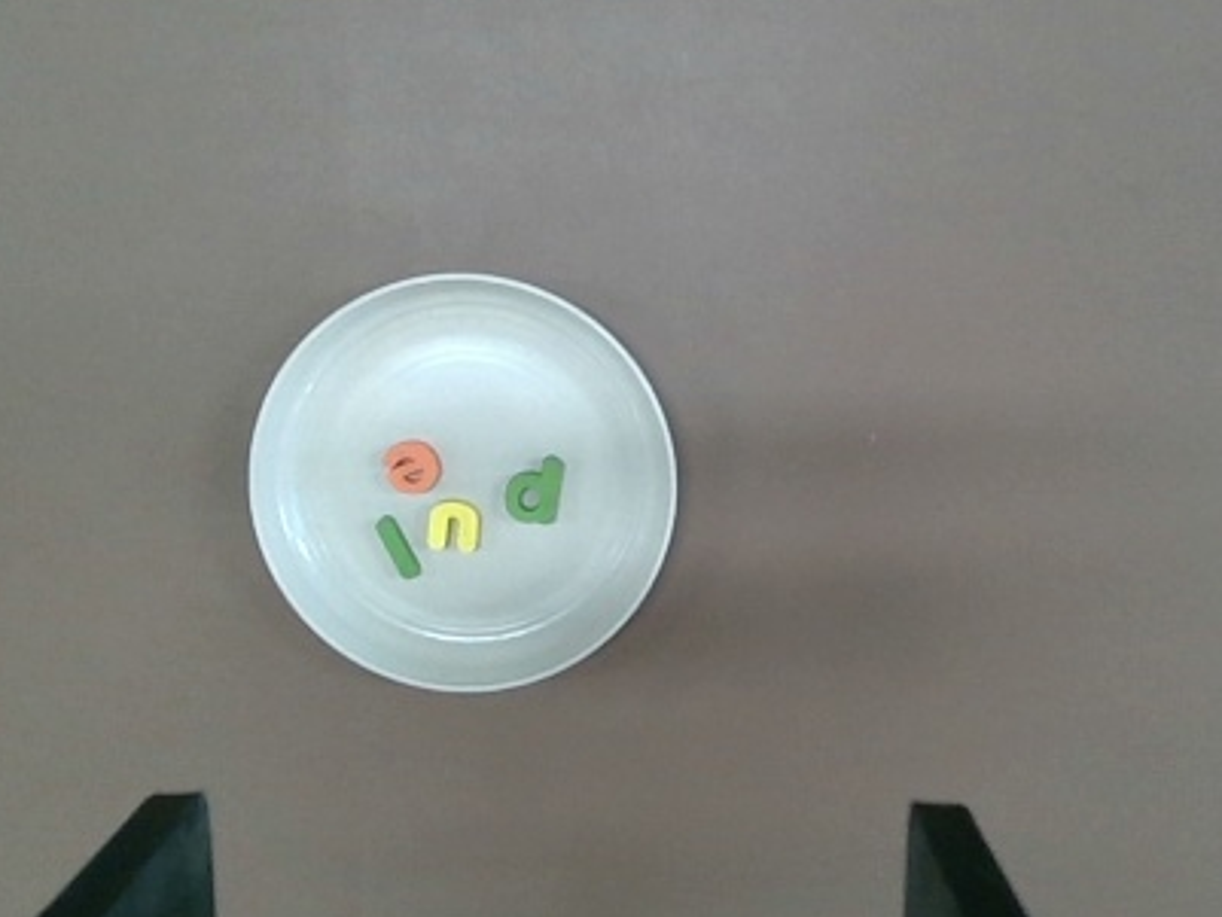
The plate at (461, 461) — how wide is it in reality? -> The plate at (461, 461) is roughly 7.7in across.
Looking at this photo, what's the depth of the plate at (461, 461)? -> The plate at (461, 461) lies at roughly 22.2in from the camera.
